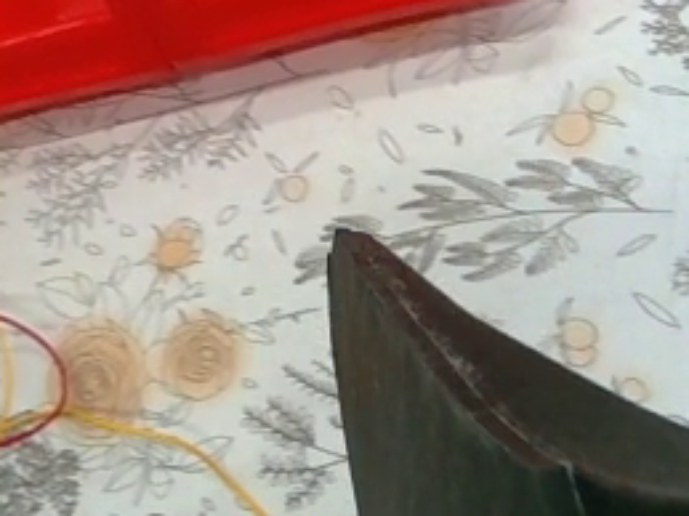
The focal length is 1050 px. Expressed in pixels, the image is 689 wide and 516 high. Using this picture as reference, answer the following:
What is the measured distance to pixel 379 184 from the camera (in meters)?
0.34

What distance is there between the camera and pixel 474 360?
101 millimetres

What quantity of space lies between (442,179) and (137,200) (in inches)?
4.35

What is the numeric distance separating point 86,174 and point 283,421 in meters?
0.12

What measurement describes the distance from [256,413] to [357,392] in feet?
0.71

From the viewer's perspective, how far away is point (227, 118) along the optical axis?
362 millimetres

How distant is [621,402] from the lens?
0.10 metres

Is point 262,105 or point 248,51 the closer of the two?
point 248,51

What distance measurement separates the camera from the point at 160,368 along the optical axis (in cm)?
35.7

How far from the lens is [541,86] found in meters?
0.33

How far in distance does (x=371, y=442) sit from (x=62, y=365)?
26.7 centimetres

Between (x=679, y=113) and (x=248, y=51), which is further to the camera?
(x=248, y=51)

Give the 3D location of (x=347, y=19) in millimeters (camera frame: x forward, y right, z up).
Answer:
(321, 1, 73)

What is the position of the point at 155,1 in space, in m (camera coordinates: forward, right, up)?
(0.321, -0.059, 0.081)

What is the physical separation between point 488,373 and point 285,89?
0.27 m

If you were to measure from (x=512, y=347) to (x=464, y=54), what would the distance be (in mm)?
243

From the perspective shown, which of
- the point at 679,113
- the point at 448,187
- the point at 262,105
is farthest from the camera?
the point at 262,105

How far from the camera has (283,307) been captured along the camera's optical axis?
0.34 m

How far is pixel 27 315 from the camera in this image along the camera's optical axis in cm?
37.8

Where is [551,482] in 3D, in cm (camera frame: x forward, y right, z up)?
(7.0, 1.3, -1.4)

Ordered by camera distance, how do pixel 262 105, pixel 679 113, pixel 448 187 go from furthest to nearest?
pixel 262 105 → pixel 448 187 → pixel 679 113

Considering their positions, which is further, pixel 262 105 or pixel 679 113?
pixel 262 105

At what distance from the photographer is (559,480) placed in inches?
2.79
